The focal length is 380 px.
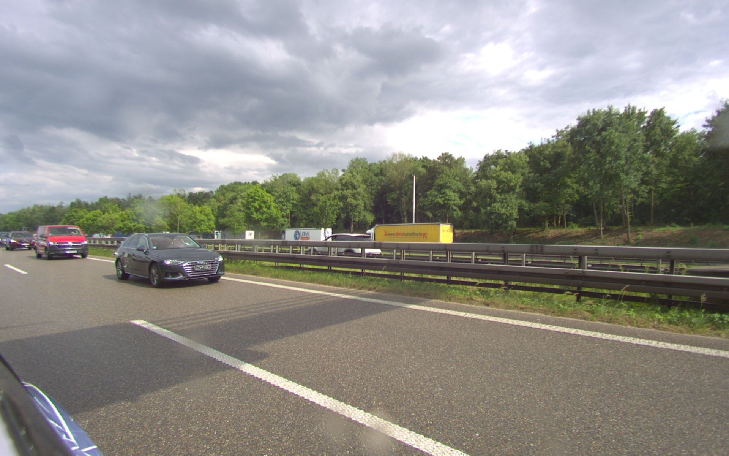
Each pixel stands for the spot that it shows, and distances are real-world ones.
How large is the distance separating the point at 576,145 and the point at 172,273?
50.4 meters

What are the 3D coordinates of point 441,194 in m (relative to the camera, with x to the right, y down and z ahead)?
(13.61, -5.19, 62.71)

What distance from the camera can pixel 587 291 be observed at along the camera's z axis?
25.8 ft

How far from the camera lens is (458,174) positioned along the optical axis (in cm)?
6246

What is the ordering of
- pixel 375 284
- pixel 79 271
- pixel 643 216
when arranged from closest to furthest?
pixel 375 284 → pixel 79 271 → pixel 643 216

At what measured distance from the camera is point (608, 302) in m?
6.87

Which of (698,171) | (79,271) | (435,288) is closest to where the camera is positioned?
(435,288)

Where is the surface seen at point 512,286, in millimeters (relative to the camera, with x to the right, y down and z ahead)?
(3141, 1195, 7777)

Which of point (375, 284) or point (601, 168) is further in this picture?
point (601, 168)

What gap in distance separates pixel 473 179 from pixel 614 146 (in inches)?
895

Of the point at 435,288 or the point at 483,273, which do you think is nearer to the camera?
the point at 483,273

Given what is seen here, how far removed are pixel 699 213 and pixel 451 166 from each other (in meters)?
38.3

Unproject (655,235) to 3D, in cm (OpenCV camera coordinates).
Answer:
(3397, 93, 4335)

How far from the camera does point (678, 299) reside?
6.08 m

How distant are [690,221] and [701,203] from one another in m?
6.66

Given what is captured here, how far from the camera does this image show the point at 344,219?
244 ft

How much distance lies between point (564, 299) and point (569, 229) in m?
55.0

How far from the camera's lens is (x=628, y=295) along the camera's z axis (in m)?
7.11

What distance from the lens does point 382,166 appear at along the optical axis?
76.7 metres

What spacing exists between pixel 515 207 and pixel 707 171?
92.3ft

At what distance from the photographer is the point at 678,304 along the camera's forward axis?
6075 millimetres

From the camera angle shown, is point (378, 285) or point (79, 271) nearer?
point (378, 285)

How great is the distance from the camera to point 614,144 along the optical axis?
41.8m
